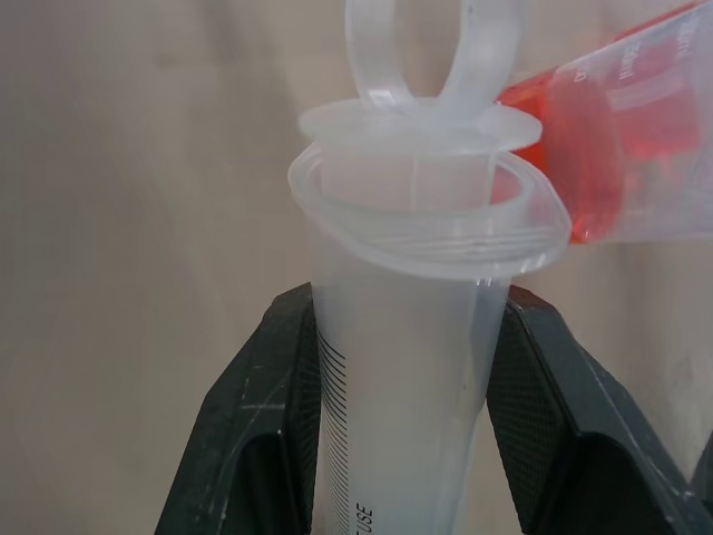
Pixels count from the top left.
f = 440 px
### In this picture, how far from the camera is point x=377, y=508?
About 0.098 metres from the camera.

### Camera-to-barrel at pixel x=401, y=379 range?
It's roughly 0.078 metres from the lens.

### Which is farther from the spot the photo was taken from, point x=623, y=45 or point x=354, y=473?
point x=623, y=45

### Point x=159, y=59 is how far from the camera?
Depth: 0.107 metres.

### Tell me which of point x=623, y=77 and point x=417, y=498 sits nearer to the lens.
I'd say point x=417, y=498.

### What's the camera depth reading for point x=377, y=411?
0.084 metres or so.

